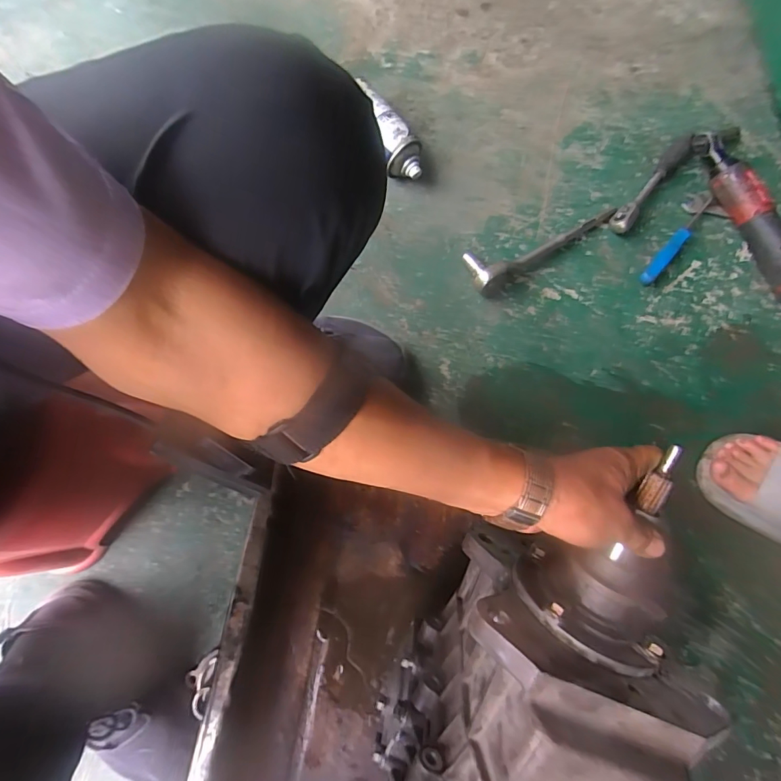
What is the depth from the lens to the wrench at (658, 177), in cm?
64.8
